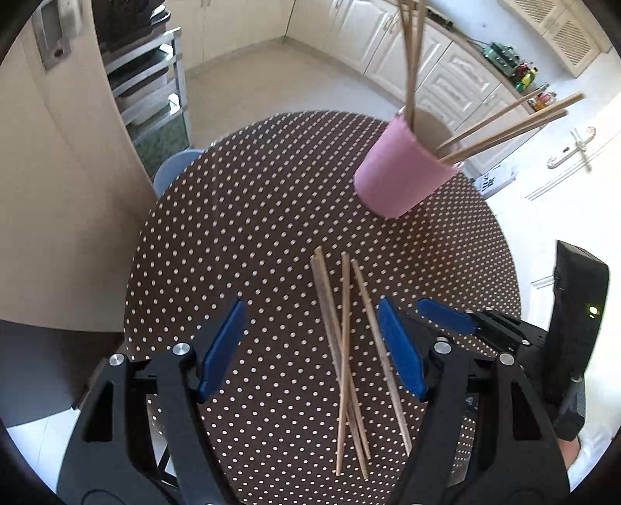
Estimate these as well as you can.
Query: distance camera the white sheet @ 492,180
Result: about 38.9 inches
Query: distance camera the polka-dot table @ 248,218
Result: about 8.9 inches
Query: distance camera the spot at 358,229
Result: about 10.0 inches
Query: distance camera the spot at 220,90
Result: about 46.6 inches
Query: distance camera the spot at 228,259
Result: about 8.2 inches
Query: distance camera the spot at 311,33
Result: about 56.0 inches
